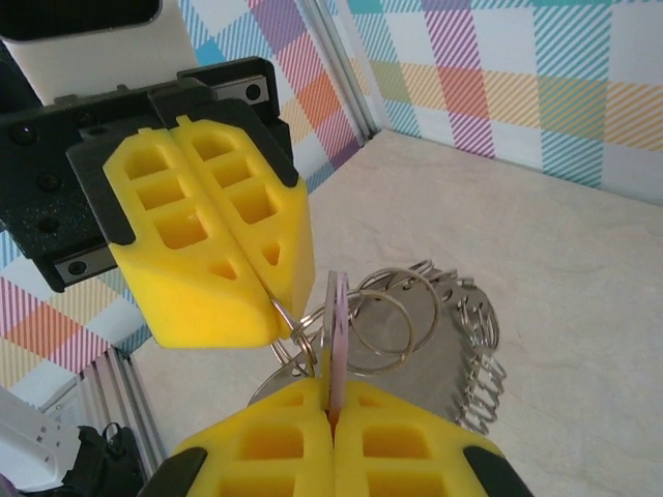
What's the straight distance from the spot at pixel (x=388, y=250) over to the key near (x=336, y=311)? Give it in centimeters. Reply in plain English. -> My estimate is 59.9 centimetres.
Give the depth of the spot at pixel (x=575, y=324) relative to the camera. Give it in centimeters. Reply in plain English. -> The depth is 47.3 centimetres.
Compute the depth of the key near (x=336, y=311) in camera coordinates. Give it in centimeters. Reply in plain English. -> I'd estimate 8.1 centimetres.
